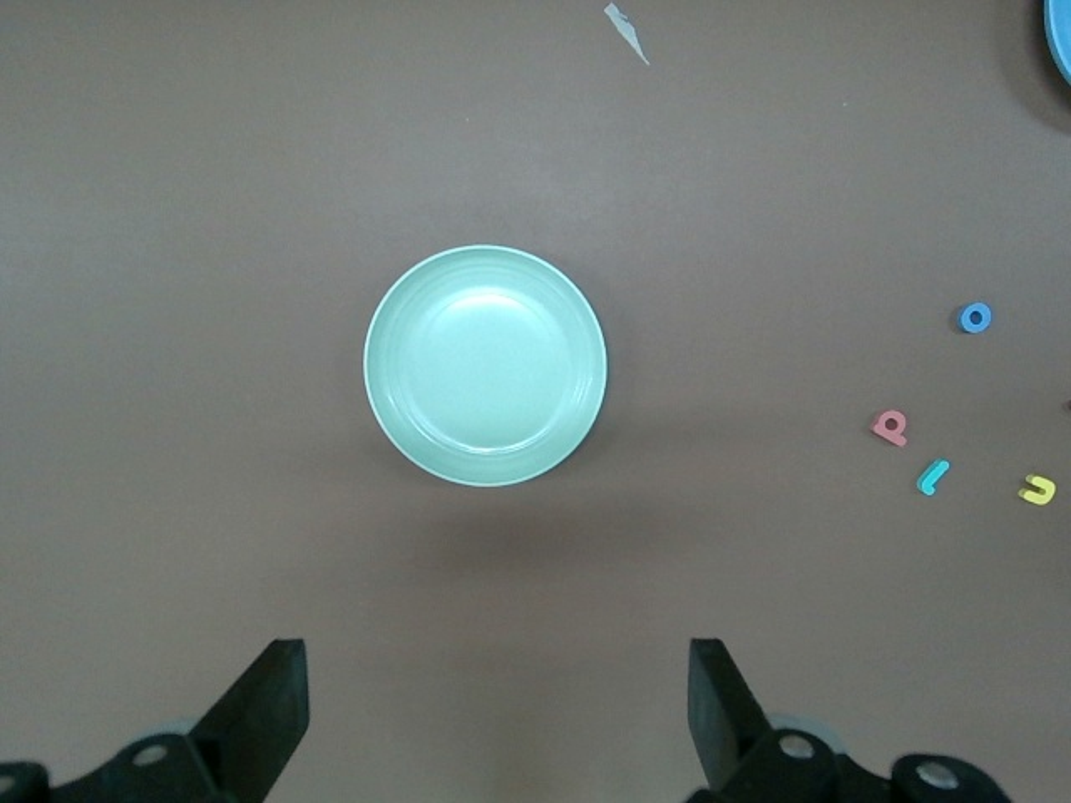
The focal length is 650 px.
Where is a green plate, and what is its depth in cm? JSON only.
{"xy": [486, 350], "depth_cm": 54.5}
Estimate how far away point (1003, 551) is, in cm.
57.9
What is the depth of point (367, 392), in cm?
55.5
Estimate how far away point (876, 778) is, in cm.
10.4
